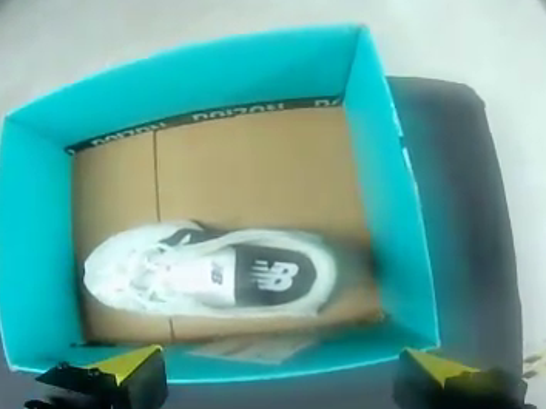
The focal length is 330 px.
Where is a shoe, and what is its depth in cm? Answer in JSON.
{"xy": [181, 269], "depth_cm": 29.5}
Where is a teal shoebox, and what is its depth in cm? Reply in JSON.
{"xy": [273, 70], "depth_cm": 30.9}
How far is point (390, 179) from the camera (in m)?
0.273
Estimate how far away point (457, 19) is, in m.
0.428
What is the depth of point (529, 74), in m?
0.419
